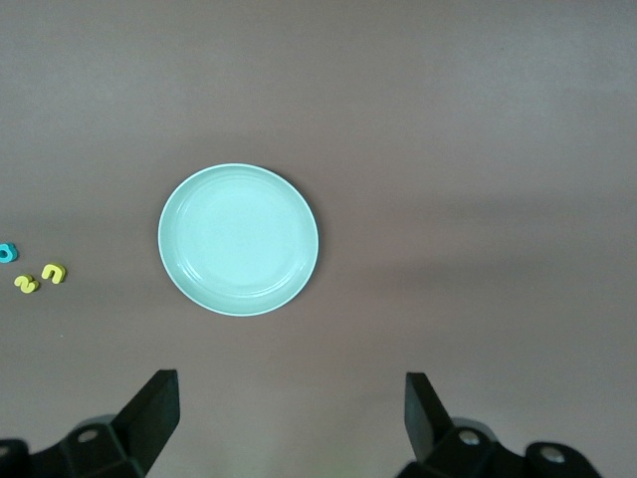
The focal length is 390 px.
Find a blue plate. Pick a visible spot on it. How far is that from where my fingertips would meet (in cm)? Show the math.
Where the fingertips would meet: at (295, 380), depth ≈ 16.4 cm
Blue plate: at (240, 234), depth ≈ 50.0 cm
Forward = object depth - fingertip depth = 50.0 - 16.4 = 33.6 cm
Right of the fingertips ≈ -9.3 cm
Down from the fingertips ≈ -6.7 cm
Total distance = sqrt(forward^2 + right^2 + down^2) = sqrt(33.6^2 + (-9.3)^2 + (-6.7)^2) = 35.5 cm
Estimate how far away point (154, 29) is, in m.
0.43
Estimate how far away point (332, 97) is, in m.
0.46
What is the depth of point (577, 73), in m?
0.46
